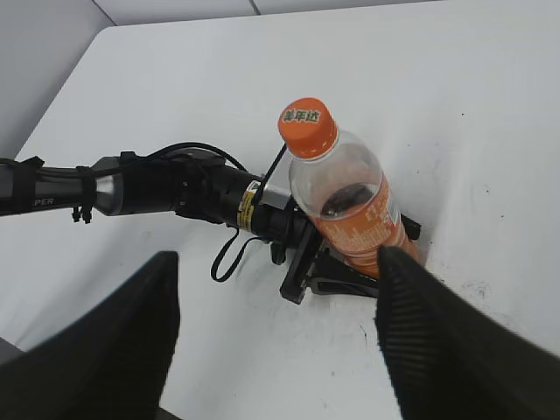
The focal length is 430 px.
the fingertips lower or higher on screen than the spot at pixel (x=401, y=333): higher
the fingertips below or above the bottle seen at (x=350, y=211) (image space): below
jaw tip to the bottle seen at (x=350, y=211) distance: 13.5 centimeters
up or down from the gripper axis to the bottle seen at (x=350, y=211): down
